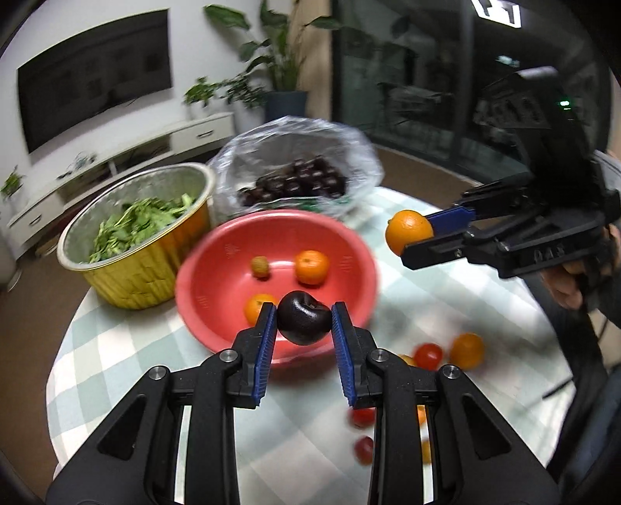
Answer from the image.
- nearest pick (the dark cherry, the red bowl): dark cherry
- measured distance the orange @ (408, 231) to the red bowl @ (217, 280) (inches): 8.2
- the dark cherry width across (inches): 1.2
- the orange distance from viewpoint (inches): 6.3
